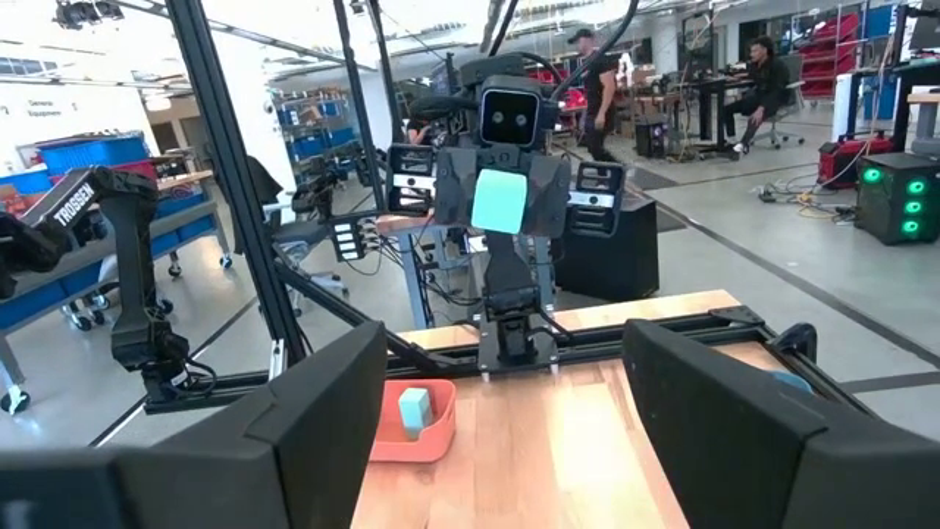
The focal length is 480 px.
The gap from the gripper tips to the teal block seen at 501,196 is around 20.4 centimetres.
